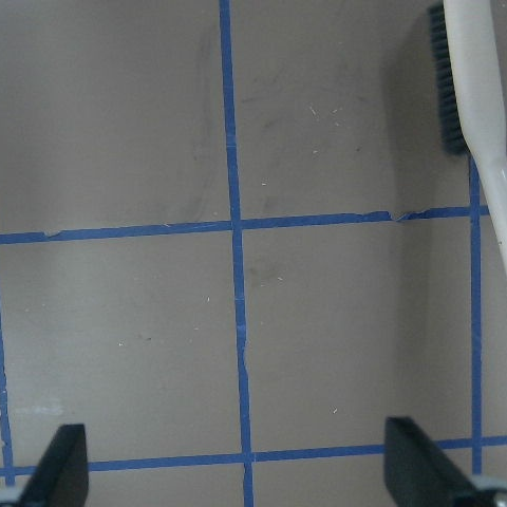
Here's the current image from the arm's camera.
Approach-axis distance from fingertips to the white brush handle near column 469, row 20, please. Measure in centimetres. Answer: 28.5
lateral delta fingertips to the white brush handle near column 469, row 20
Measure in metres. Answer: right by 0.220
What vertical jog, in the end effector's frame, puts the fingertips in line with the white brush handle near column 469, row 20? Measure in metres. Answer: up by 0.231
